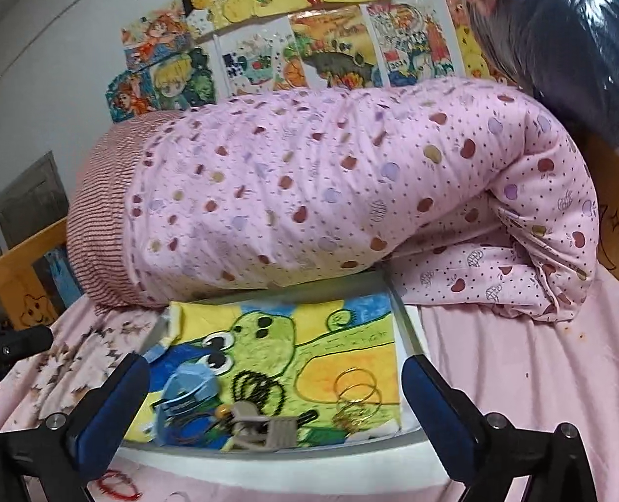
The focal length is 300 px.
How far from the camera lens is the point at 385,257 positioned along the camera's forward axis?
41.1cm

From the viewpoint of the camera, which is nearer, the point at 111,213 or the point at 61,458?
the point at 61,458

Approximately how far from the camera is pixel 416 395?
0.098 m

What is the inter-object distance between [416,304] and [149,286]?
1.273ft

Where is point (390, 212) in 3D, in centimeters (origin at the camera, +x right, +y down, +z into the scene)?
(8.4, -4.0, 30.2)

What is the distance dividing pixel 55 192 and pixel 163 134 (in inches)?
47.92

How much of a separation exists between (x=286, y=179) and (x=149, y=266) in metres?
0.232

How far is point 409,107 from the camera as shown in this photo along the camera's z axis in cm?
31.4

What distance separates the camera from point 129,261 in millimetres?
427

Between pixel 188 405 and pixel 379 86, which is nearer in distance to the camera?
pixel 188 405

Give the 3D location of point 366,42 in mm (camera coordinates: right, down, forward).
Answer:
(216, -712, 847)

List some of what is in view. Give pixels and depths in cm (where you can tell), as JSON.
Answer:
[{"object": "black bead necklace", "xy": [256, 387]}, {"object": "blue clip", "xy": [187, 387], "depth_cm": 28.6}, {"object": "red bracelet", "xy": [118, 485]}, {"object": "white tray", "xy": [281, 463], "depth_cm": 22.3}, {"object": "rolled pink quilt", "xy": [330, 194], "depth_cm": 31.6}, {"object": "gold chain", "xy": [347, 419]}]

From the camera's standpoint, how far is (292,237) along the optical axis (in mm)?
339

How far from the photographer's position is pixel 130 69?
35.42 inches

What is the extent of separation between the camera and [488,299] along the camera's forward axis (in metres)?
0.310

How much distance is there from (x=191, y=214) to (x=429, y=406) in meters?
0.382

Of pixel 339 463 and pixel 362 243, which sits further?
pixel 362 243

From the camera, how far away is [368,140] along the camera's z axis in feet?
1.032
